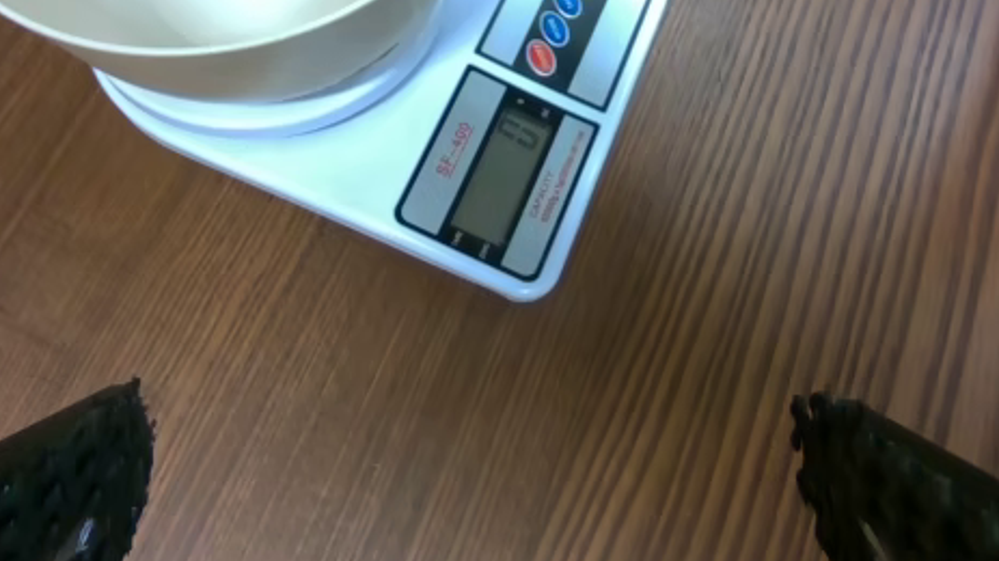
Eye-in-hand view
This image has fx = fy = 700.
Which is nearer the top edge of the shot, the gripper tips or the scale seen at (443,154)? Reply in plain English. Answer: The scale seen at (443,154) is closer to the top edge than the gripper tips.
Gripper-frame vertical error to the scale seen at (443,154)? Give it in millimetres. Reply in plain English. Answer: In the tool frame, the vertical correction needed to align with the scale seen at (443,154) is 31 mm down.
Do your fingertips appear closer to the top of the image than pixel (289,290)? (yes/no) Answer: No.
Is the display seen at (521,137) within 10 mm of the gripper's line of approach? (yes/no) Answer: No.
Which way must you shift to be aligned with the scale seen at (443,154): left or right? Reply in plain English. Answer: Measured against the claw, the scale seen at (443,154) lies left.
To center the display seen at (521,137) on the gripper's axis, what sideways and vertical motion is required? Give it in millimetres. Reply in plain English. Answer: To center the display seen at (521,137) on the tool axis, the gripper moves 11 mm right and 28 mm down.
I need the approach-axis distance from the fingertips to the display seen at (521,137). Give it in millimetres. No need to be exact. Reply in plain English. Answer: To be level with the display seen at (521,137), the gripper must still advance 173 mm.
